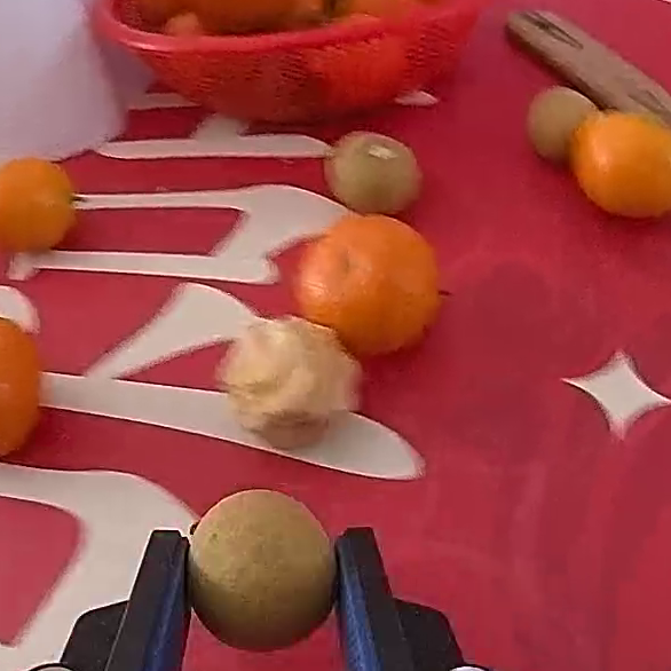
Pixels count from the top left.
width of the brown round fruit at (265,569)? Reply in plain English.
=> The real width of the brown round fruit at (265,569) is roughly 23 mm.
